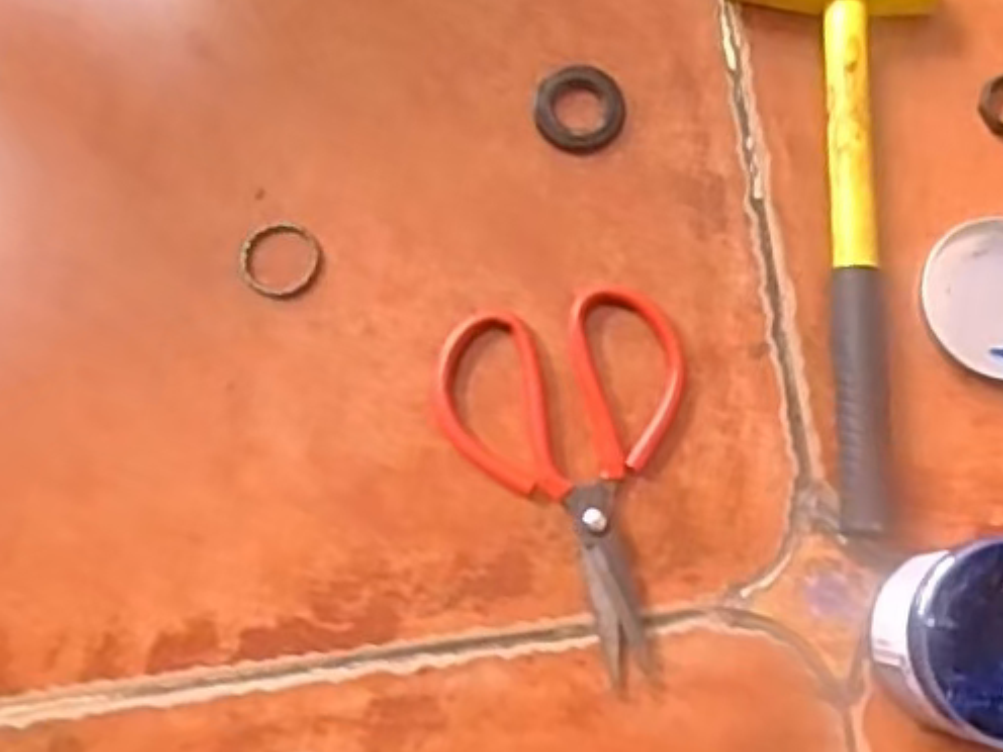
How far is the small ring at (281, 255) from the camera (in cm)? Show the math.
Edge pixels: (236, 261), (325, 261)
Real size ≈ 4.6 cm
Apparent size = 325 − 236 = 89 px
Focal length ≈ 1140 px
Depth = focal length × real size ÷ apparent size = 1140 × 4.6 ÷ 89 = 58.9 cm
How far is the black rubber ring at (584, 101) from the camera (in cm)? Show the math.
Edge pixels: (532, 110), (627, 110)
Real size ≈ 5.1 cm
Apparent size = 627 − 532 = 95 px
Depth = focal length × real size ÷ apparent size = 1140 × 5.1 ÷ 95 = 61.2 cm
